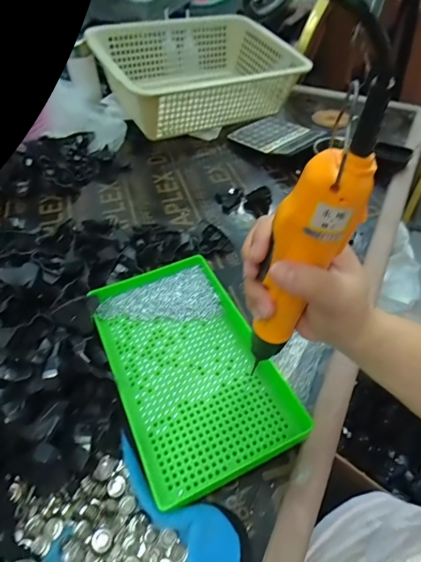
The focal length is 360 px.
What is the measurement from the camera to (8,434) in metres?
0.301

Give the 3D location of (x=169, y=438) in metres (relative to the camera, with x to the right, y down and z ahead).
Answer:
(-0.039, 0.148, 0.341)

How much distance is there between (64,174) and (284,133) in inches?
16.21

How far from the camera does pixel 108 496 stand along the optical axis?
0.306 m

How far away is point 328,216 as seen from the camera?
192 millimetres

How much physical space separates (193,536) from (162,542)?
0.025m

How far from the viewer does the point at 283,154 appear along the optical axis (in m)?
0.638

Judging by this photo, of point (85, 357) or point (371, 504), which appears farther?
point (371, 504)

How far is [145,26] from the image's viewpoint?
75.3 cm

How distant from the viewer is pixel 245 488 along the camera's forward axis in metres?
0.321

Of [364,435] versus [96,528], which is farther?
[364,435]

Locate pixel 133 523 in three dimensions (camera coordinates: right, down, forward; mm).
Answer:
(-62, 196, 293)

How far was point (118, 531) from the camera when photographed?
292mm

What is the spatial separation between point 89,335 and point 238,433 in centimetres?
17.9

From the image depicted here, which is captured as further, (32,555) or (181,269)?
(181,269)

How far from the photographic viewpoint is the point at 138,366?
0.389 meters

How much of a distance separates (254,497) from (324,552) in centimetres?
11.8

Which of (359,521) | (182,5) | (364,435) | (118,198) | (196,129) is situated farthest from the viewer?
(182,5)

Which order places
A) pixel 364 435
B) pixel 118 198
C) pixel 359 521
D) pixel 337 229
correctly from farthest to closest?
pixel 364 435 > pixel 118 198 > pixel 359 521 > pixel 337 229

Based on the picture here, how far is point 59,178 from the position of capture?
1.979ft

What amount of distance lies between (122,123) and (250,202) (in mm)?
300

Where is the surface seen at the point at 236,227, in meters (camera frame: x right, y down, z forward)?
(0.039, -0.079, 0.540)

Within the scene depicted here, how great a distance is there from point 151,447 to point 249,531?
0.108 m
